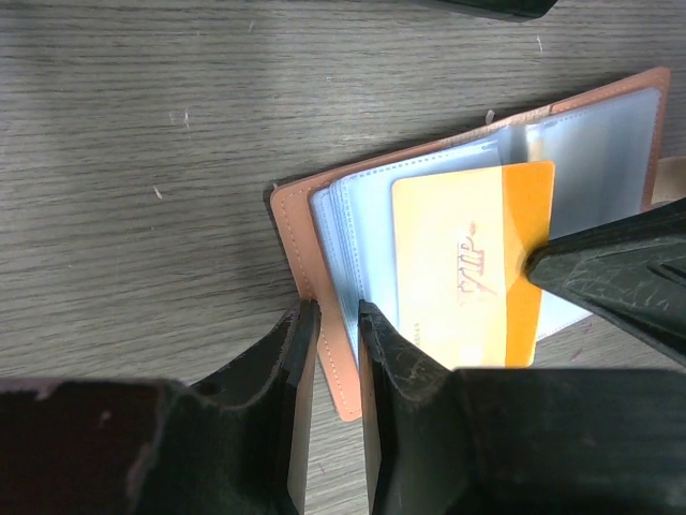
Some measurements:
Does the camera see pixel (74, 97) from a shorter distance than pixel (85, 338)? Yes
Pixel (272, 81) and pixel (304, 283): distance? Close to 65 mm.
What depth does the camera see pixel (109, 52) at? I'd say 106 mm.
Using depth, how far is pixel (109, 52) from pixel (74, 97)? The distance is about 15 mm.
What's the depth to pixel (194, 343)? Depth: 143 mm.
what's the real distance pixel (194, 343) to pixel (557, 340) My estimate is 172 mm.
